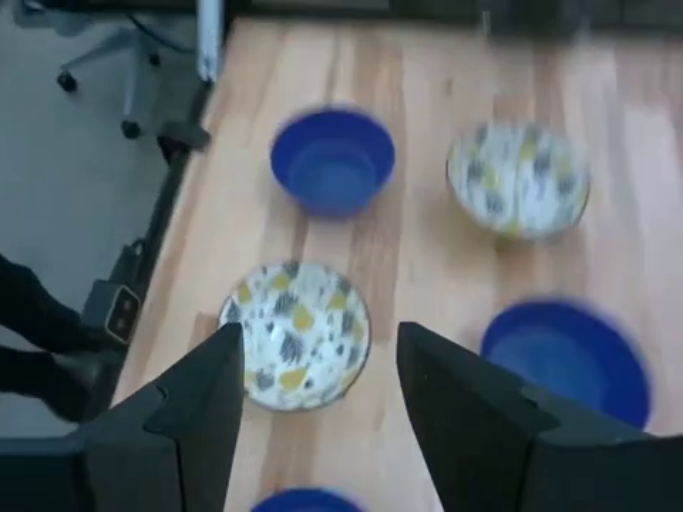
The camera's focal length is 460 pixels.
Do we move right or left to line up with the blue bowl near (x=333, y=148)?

Right.

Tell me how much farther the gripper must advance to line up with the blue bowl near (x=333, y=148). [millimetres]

Approx. 399 mm.

